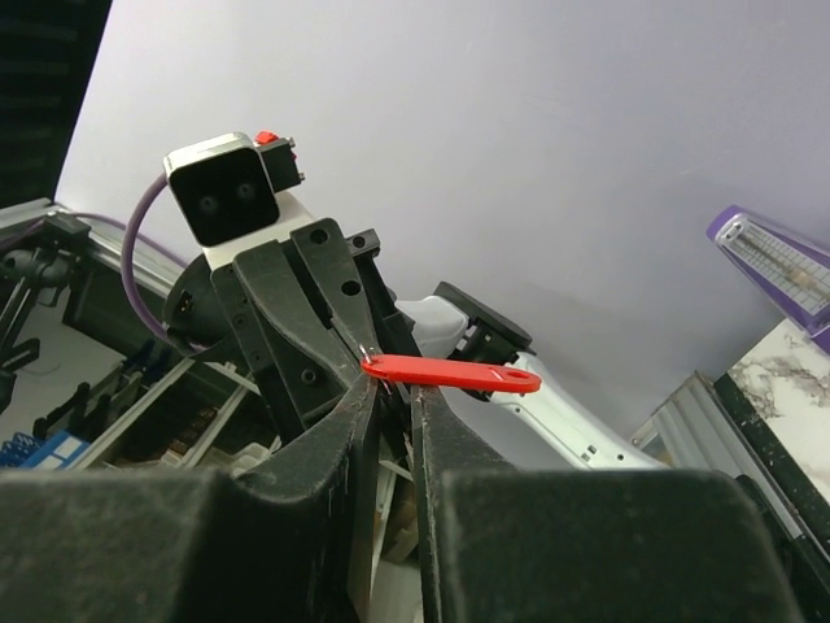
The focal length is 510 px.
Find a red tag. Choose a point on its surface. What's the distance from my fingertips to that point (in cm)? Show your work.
Where the fingertips would meet: at (397, 381), depth ≈ 14.9 cm
Red tag: at (419, 370), depth ≈ 13.5 cm
Forward = object depth − fingertip depth = 13.5 − 14.9 = -1.4 cm
Right of the fingertips ≈ 0.6 cm
Down from the fingertips ≈ -0.5 cm
Total distance = √(forward² + right² + down²) = √((-1.4)² + 0.6² + (-0.5)²) = 1.6 cm
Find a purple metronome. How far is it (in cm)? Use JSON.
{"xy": [785, 262], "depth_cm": 48.8}
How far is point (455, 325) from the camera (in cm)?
54.3
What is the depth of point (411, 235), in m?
0.69
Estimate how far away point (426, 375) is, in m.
0.13
